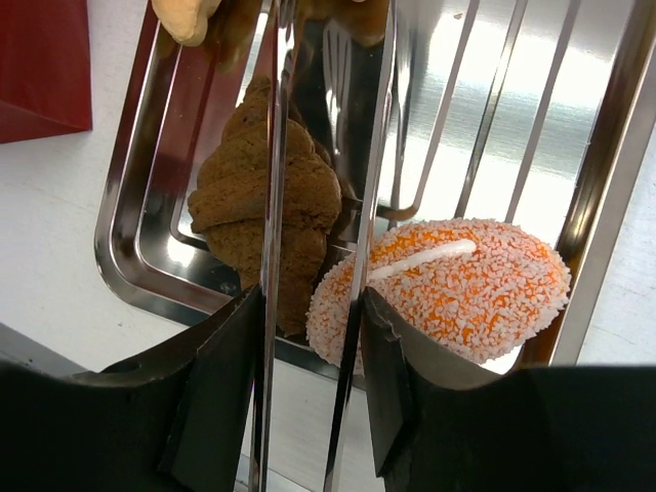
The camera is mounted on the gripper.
I want to know how far the spot at pixel column 150, row 469 is from the camera.
6.1 cm

How far away does the spot at pixel column 431, row 91 sit from the point where this was shot?
19.8 cm

I want to know how far the dark brown croissant seen at column 232, row 204 is from the pinkish sprinkled roll seen at column 461, row 286.
9.6 cm

How far is the dark brown croissant seen at column 232, row 204 from where the picture was taken?
16.5 cm

How much further from the lens than the spot at pixel column 544, row 475 is the pinkish sprinkled roll seen at column 461, row 286?
11.7 cm

Is the spot at pixel column 550, row 112 nearer than 10 cm to the camera or not?
No

Judge whether the spot at pixel column 327, row 106 lies more than 40 cm away from the camera.
No

